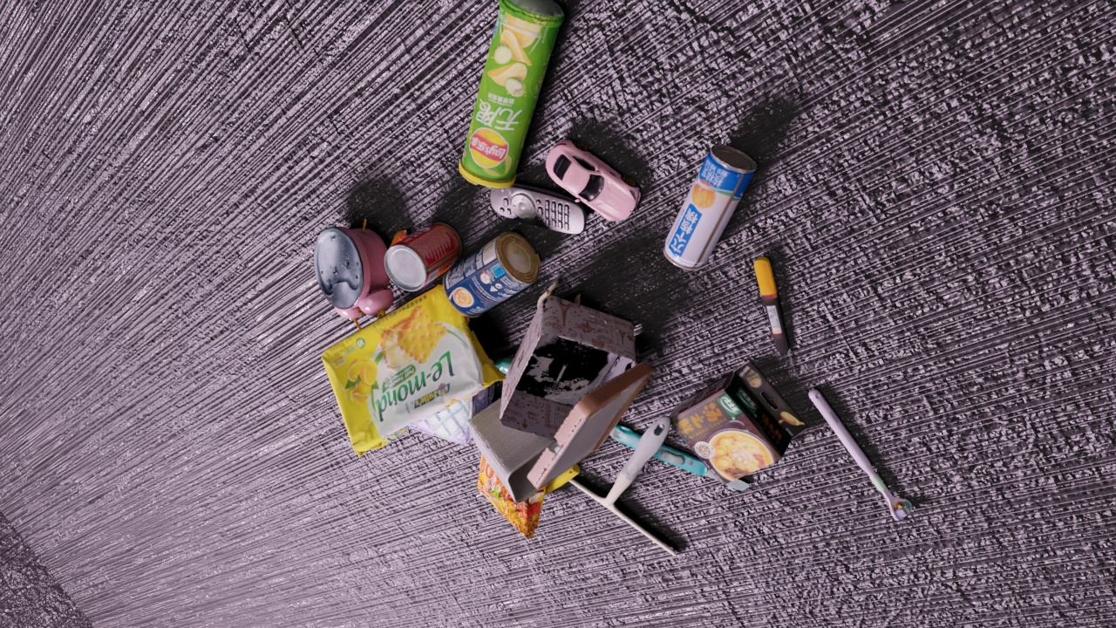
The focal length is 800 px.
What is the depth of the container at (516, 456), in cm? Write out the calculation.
Opposite edges: (479, 412), (535, 492)
Real size parallel to the image plane ≈ 13.7 cm
Size in the image = √((535 - 479)² + (492 - 412)²) = 98 px
Distance from the camera = focal length · real size / size in the image = 800 · 13.7 / 98 = 111.8 cm
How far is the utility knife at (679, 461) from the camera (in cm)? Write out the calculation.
Opposite edges: (612, 430), (746, 489)
Real size parallel to the image plane ≈ 19.6 cm
Size in the image = √((746 - 612)² + (489 - 430)²) = 146 px
Distance from the camera = focal length · real size / size in the image = 800 · 19.6 / 146 = 107.4 cm
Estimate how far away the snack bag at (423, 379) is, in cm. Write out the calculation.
Opposite edges: (339, 408), (474, 332)
Real size parallel to the image plane ≈ 21.3 cm
Size in the image = √((474 - 339)² + (408 - 332)²) = 155 px
Distance from the camera = focal length · real size / size in the image = 800 · 21.3 / 155 = 109.9 cm
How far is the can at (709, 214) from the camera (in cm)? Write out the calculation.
Opposite edges: (737, 149), (676, 266)
Real size parallel to the image plane ≈ 14.5 cm
Size in the image = √((737 - 676)² + (266 - 149)²) = 132 px
Distance from the camera = focal length · real size / size in the image = 800 · 14.5 / 132 = 87.9 cm
